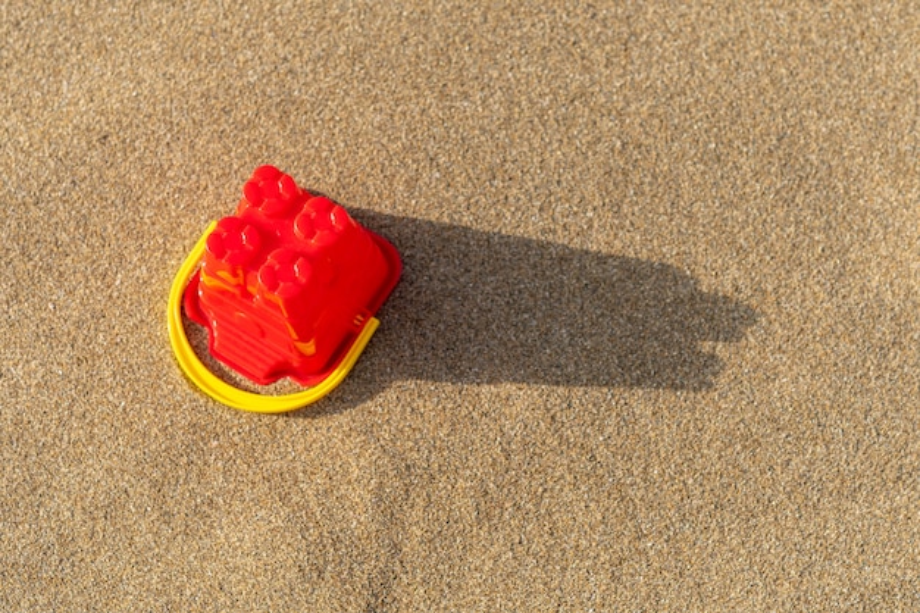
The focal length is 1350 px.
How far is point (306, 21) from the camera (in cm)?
119.8
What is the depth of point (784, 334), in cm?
113.9
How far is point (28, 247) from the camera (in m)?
1.154
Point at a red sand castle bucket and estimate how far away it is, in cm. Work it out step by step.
Position in the image: (281, 293)
Opposite edges: (213, 396), (340, 208)
Size in the image = √((340 − 213)² + (396 − 208)²) = 227 px
Physical size ≈ 17.8 cm
Distance = focal length × physical size / size in the image = 1350 × 17.8 / 227 = 105.9 cm
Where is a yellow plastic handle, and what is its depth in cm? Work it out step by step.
Position in the image: (225, 387)
Opposite edges: (168, 316), (328, 393)
Size in the image = √((328 − 168)² + (393 − 316)²) = 178 px
Physical size ≈ 14.7 cm
Distance = focal length × physical size / size in the image = 1350 × 14.7 / 178 = 111.5 cm
